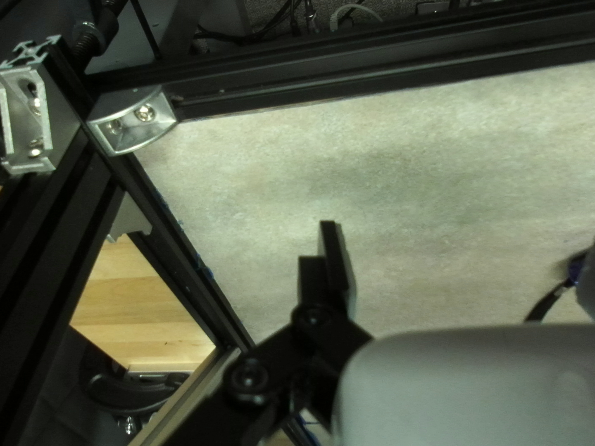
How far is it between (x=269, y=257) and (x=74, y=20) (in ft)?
0.540

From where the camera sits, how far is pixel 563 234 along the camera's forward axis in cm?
25.0

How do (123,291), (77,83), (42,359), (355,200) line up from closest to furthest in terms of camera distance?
(42,359)
(77,83)
(355,200)
(123,291)

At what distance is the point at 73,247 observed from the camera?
169mm

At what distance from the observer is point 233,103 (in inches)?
7.54

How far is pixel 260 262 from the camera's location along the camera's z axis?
0.285m

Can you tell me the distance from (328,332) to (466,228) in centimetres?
17.4

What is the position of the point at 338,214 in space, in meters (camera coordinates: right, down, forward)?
(0.022, -0.004, 0.246)

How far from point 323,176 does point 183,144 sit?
0.071m

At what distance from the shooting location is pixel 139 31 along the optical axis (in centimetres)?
19.5

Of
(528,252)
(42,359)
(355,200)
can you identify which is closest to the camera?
(42,359)

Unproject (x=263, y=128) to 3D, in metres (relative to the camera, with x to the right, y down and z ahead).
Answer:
(-0.016, -0.043, 0.200)

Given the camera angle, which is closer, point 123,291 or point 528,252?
point 528,252

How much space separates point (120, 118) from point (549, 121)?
18.1 centimetres

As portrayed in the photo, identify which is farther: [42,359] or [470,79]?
[470,79]

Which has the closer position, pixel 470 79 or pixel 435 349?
pixel 435 349

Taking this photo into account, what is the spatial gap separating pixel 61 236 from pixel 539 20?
190 mm

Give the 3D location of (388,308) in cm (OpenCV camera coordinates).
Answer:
(6.6, 6.2, 32.5)

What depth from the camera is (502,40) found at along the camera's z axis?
0.168m

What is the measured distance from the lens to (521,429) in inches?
2.54

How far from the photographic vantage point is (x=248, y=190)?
0.233 metres

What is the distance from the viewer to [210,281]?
0.981 ft

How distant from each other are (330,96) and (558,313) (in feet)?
0.802
